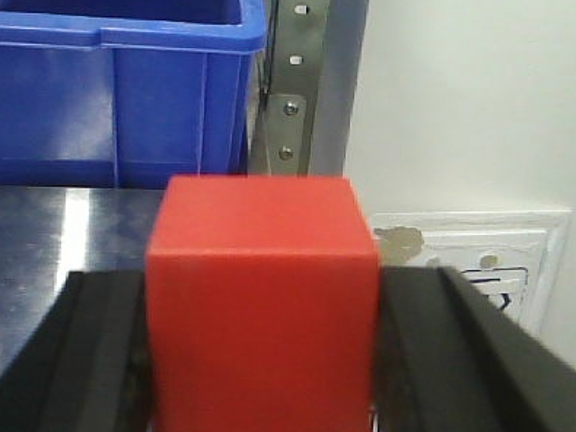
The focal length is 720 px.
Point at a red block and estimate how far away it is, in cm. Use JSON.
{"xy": [264, 263], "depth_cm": 9.6}
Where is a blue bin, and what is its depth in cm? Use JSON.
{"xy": [102, 73], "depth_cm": 51.5}
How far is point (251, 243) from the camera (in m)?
0.10
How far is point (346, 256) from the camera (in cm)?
9.8
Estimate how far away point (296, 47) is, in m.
0.67
